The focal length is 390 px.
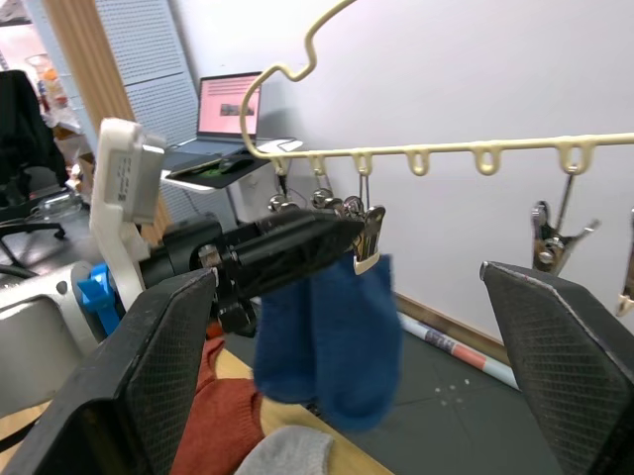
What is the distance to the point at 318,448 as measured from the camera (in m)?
0.338

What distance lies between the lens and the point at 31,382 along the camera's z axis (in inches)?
6.88

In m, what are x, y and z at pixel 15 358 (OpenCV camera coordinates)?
(-0.135, 0.056, 0.172)

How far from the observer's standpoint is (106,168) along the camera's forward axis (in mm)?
157

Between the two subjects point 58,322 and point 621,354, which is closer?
point 621,354

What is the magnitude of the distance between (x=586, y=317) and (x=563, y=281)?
0.042 ft

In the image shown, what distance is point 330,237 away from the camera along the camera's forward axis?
202 millimetres

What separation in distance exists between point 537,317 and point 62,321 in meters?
0.194

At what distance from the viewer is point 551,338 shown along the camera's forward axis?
2.96 inches

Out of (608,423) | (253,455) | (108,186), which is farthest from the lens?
(253,455)

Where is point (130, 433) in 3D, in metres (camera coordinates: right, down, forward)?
(-0.029, 0.032, 0.061)

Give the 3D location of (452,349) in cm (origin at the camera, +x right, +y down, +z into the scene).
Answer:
(41.4, 35.3, 117.0)

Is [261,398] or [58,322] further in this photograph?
[261,398]

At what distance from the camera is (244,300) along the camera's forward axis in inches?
7.67

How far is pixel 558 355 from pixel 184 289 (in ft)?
0.252

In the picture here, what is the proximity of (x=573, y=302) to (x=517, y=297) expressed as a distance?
0.63 inches

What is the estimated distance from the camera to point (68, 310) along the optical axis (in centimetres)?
17.7

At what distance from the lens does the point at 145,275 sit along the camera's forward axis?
0.609 ft

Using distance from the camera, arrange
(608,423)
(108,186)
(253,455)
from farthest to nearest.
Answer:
(253,455) → (108,186) → (608,423)

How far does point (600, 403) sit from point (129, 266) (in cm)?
17.3

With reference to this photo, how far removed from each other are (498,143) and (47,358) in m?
0.233

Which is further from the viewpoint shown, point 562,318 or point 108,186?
point 108,186

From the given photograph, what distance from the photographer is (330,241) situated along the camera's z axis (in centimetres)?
20.4
